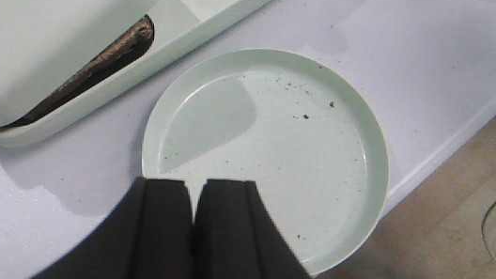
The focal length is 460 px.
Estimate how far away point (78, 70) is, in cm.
30.9
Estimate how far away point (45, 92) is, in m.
0.303
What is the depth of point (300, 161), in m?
0.363
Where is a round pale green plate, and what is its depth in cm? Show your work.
Location: (267, 116)
Opposite edges: (172, 84), (381, 208)
Size in the image = √((381 − 172)² + (208 − 84)²) = 243 px
True size ≈ 18.3 cm
Depth = focal length × true size / size in the image = 460 × 18.3 / 243 = 34.6 cm
